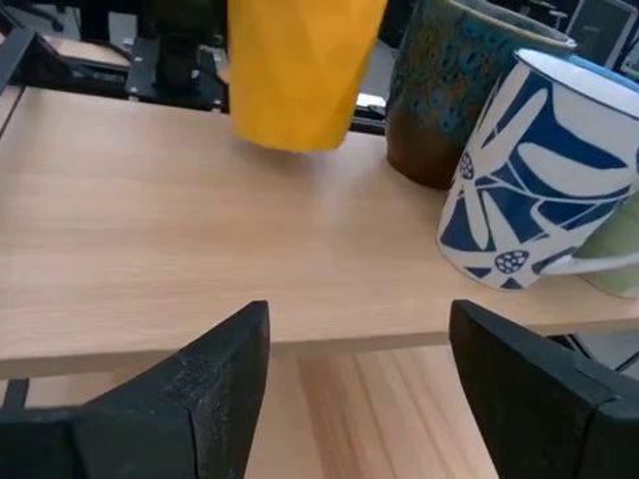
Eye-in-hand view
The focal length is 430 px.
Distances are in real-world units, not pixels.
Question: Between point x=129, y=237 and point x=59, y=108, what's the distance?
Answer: around 0.120 m

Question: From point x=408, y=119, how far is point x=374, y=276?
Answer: around 0.117 m

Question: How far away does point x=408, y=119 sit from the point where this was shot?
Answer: around 0.280 m

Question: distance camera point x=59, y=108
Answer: around 0.256 m

